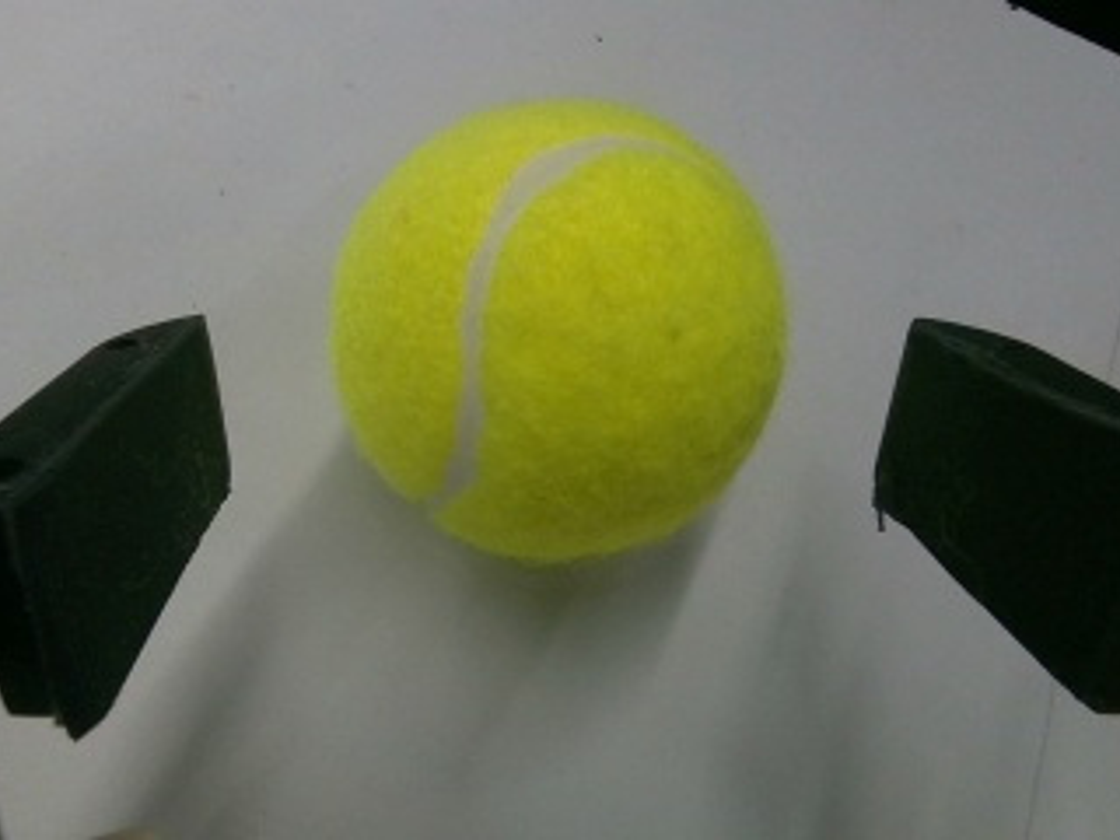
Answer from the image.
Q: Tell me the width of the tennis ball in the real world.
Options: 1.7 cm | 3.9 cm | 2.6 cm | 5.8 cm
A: 5.8 cm
